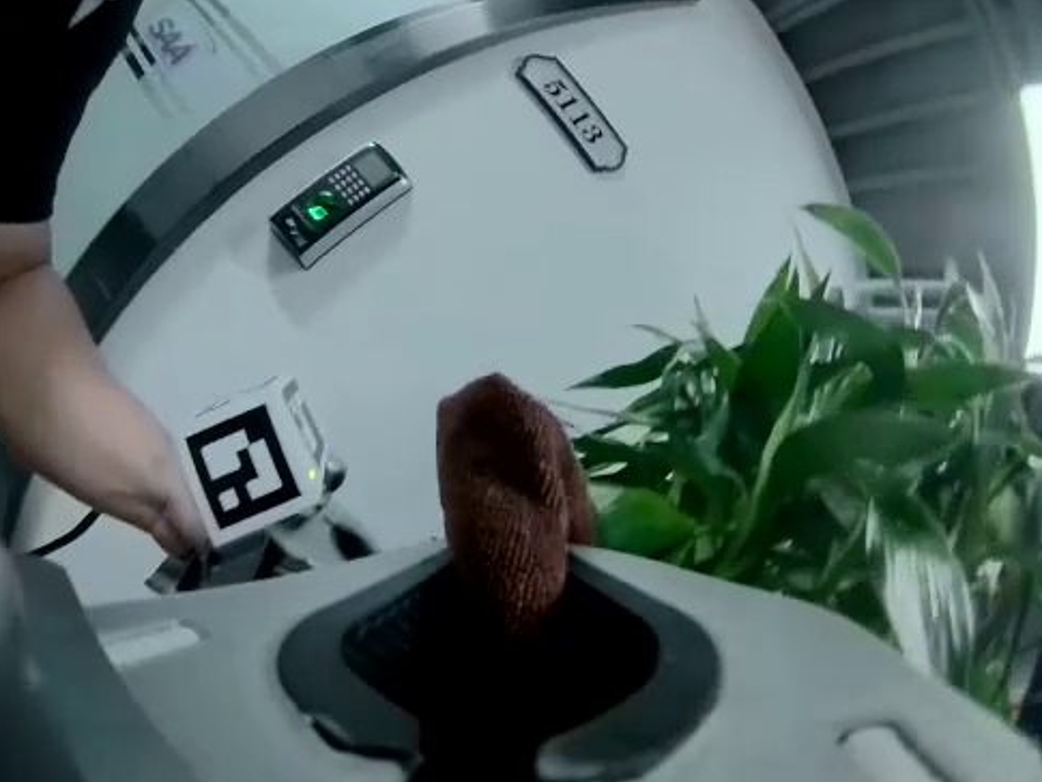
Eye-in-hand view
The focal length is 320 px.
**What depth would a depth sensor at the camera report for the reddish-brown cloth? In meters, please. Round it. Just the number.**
0.08

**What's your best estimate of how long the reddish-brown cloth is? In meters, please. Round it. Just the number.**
0.07

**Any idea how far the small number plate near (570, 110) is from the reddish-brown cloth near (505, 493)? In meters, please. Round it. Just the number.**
0.67

